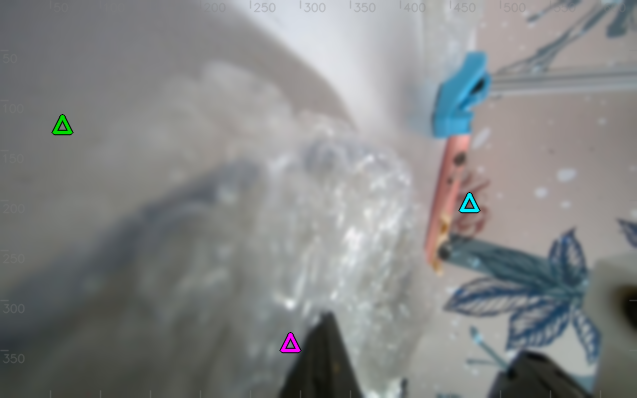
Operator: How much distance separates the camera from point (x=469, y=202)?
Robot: 67.9 centimeters
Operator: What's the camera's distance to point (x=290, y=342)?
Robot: 7.6 centimeters
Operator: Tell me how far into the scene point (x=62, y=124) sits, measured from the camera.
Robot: 4.1 centimeters
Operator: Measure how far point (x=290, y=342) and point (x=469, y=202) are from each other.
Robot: 76.8 centimeters
